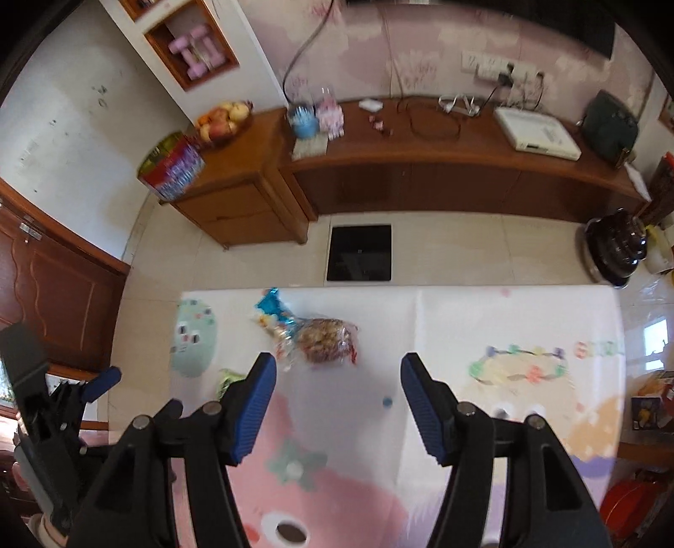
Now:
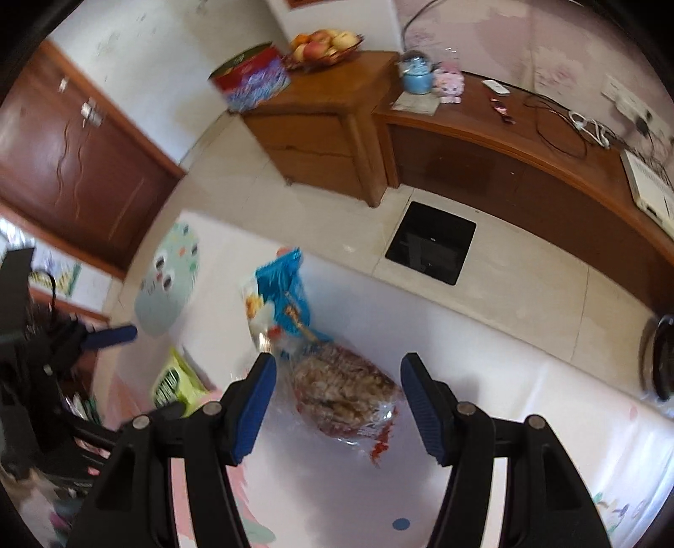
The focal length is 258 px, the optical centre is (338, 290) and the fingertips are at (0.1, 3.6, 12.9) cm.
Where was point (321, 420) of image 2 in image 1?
[319, 352]
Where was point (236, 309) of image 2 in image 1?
[252, 329]
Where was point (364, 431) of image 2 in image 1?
[340, 347]
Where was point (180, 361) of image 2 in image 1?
[229, 372]
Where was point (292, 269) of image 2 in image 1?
[276, 297]
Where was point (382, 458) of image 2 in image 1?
[358, 362]
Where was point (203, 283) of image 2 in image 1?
[223, 327]
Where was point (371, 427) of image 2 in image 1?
[342, 343]
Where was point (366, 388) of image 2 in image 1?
[331, 327]
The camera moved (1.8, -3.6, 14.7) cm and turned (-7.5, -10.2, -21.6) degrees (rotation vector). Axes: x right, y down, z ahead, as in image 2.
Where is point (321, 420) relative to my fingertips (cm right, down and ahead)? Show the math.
In image 1: (319, 352)
Lens distortion: too large to triangulate
Estimated depth ≈ 11.4 cm
Right of the camera ≈ -0.8 cm
Down from the camera ≈ 6.3 cm
From the fingertips = (right, down, depth) - fingertips = (-0.8, 6.3, 11.4) - (0.1, 3.6, 12.9) = (-0.9, 2.7, -1.5) cm
Between the fingers? no
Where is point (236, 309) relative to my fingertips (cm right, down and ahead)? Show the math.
In image 1: (252, 329)
Lens distortion: small
Without the rotation = (252, 329) rotated by (7.5, 10.2, 21.6) degrees = (298, 270)
Parallax in x = 298 - 236 = 62 px
Pixels from centre = 298 - 338 = -40 px
Depth = (focal length × move right - pixels from centre × move ahead) / parallax = (258 × 1.8 - (-40) × 14.7) / 62 = (464.4 - (-588)) / 62 = 1052.4 / 62 = 17.0 cm
Right of the camera ≈ -7.1 cm
Down from the camera ≈ 1.3 cm
From the fingertips = (right, down, depth) - fingertips = (-7.1, 1.3, 17.0) - (0.1, 3.6, 12.9) = (-7.2, -2.3, 4.1) cm
Between the fingers? no
